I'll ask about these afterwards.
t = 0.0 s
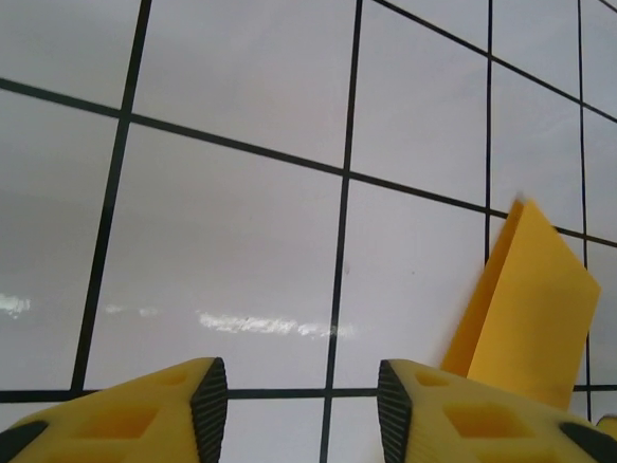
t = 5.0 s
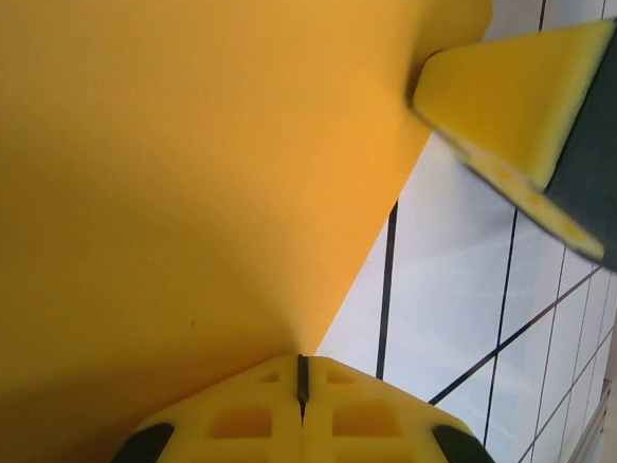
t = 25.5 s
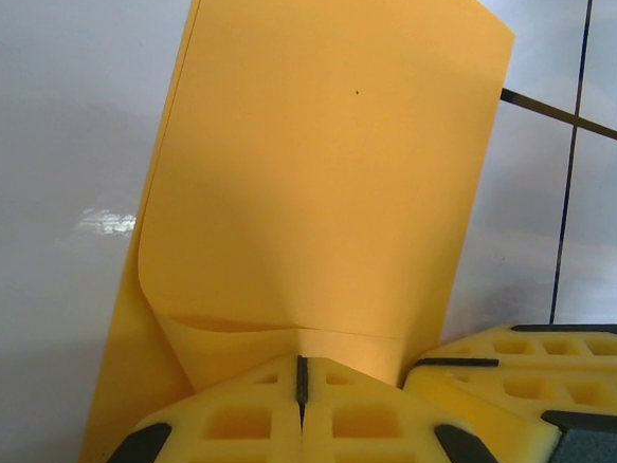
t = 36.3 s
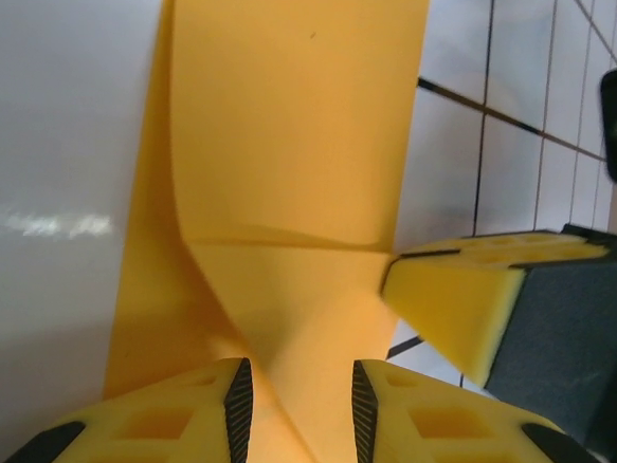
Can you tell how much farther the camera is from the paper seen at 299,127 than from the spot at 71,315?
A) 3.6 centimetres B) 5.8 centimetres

A

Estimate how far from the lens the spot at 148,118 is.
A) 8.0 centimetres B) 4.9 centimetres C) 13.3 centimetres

A

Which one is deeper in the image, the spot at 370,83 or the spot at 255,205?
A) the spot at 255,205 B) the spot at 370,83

B

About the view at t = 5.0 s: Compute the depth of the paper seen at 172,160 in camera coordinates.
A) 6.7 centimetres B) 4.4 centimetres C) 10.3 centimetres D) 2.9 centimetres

A

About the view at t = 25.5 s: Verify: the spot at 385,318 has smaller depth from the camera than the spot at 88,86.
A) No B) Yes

A

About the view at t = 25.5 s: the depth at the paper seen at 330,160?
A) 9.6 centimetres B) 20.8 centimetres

A

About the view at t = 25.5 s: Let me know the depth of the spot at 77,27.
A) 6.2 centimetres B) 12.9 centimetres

A

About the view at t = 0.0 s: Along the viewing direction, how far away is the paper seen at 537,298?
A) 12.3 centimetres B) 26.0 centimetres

B

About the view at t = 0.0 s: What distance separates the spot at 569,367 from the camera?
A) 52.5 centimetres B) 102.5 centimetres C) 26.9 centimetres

C

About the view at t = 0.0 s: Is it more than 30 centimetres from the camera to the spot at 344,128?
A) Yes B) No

B

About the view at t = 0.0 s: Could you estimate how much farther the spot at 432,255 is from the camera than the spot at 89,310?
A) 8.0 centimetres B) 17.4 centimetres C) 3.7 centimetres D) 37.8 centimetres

A

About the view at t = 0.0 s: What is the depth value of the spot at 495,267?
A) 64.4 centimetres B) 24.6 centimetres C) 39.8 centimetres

B

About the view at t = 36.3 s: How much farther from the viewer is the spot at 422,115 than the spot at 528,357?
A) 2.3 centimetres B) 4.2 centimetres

B

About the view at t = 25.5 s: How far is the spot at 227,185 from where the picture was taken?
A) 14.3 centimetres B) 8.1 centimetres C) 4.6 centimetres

B

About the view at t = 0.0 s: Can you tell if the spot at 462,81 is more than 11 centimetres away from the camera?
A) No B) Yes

B

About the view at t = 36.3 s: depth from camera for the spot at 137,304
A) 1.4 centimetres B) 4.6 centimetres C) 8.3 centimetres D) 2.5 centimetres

C

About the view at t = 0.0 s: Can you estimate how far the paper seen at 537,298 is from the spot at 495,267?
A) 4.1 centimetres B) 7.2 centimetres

A

